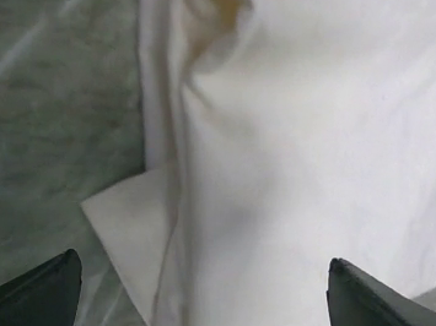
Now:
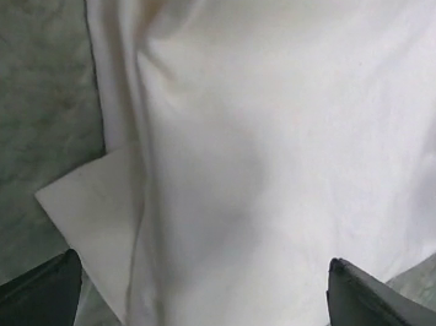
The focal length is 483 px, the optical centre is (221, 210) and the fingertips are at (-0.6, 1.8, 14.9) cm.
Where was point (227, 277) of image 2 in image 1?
[247, 288]
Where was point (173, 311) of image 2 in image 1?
[196, 316]
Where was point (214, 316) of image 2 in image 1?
[233, 324]
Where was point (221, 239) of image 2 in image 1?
[244, 252]
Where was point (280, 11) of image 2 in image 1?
[311, 53]
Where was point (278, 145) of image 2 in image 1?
[301, 168]
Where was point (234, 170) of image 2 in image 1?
[259, 189]
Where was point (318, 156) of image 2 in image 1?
[338, 180]
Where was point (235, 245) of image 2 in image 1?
[255, 258]
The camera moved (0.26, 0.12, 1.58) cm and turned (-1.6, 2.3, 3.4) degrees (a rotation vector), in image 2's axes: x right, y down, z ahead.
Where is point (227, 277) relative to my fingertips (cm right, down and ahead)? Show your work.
Match in image 1: (247, 288)
Lens distortion: small
Corrected for the turn = (247, 288) rotated by (1.6, -2.3, -3.4) degrees = (232, 273)
Disparity in x = 232 - 227 = 5 px, too small to triangulate
Estimated depth: about 18.3 cm
Right of the camera = (x - centre x) * depth / focal length = (227 - 221) * 18.3 / 483 = 0.2 cm
Down from the camera = (y - centre y) * depth / focal length = (277 - 210) * 18.3 / 483 = 2.5 cm
From the fingertips = (right, down, depth) - fingertips = (0.2, 2.5, 18.3) - (-0.6, 1.8, 14.9) = (0.8, 0.7, 3.4) cm
Between the fingers? no
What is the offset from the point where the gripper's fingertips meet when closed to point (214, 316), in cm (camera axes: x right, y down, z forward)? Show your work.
Match in image 1: (233, 324)
Lens distortion: small
Corrected for the turn = (233, 324) rotated by (1.6, -2.3, -3.4) degrees = (220, 309)
Disparity in y = 309 - 316 = -7 px, too small to triangulate
Estimated depth: about 18.4 cm
Right of the camera = (x - centre x) * depth / focal length = (214 - 221) * 18.4 / 483 = -0.3 cm
Down from the camera = (y - centre y) * depth / focal length = (316 - 210) * 18.4 / 483 = 4.0 cm
From the fingertips = (right, down, depth) - fingertips = (-0.3, 4.0, 18.4) - (-0.6, 1.8, 14.9) = (0.3, 2.2, 3.5) cm
Between the fingers? no
